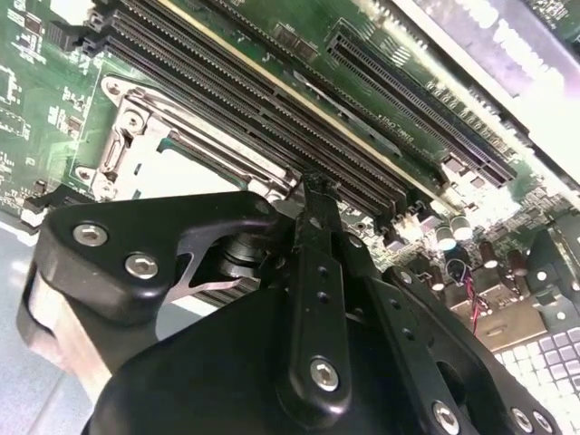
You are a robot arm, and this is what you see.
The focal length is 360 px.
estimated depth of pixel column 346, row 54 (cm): 11.5
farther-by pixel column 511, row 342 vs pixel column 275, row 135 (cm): 2.4
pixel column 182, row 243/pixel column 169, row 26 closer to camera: pixel column 182, row 243
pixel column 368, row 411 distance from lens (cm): 6.6
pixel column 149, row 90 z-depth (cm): 14.1
